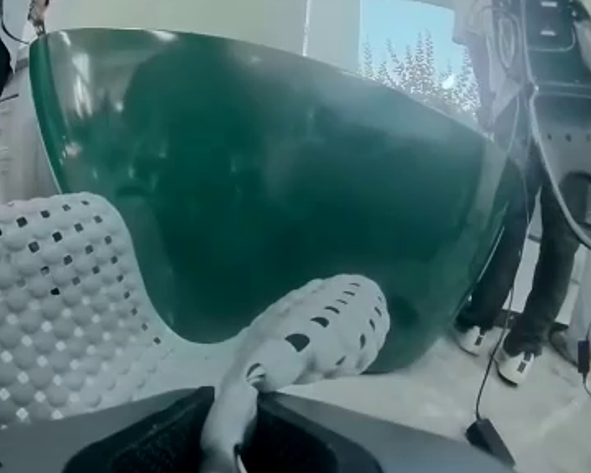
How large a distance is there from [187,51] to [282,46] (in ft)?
3.205

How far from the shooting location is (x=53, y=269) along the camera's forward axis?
0.557 feet

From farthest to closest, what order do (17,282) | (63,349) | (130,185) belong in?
(130,185)
(63,349)
(17,282)

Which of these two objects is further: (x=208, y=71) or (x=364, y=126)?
(x=364, y=126)

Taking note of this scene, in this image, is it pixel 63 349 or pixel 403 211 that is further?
pixel 403 211

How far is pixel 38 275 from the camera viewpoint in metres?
0.154

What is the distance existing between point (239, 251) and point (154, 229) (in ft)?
0.455

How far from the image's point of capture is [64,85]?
294 millimetres

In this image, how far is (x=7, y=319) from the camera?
123 millimetres

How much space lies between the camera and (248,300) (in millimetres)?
389

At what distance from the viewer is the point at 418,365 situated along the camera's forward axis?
0.606 metres

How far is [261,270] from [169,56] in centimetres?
34.1

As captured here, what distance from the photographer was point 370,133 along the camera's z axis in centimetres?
34.9

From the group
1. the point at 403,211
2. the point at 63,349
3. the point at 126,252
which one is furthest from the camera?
the point at 403,211

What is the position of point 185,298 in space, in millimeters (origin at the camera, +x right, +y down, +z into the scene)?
(-183, 105, 378)

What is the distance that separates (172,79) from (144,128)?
8.1 cm

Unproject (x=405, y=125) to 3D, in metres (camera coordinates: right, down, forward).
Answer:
(0.164, -0.162, 0.355)

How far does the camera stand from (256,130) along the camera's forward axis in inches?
12.75

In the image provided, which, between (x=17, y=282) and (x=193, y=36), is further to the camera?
(x=193, y=36)

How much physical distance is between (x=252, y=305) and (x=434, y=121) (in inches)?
15.96

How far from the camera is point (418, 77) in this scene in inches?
114.10

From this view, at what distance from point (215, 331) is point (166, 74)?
419 mm

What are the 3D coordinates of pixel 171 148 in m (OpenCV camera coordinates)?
(-0.169, -0.130, 0.313)
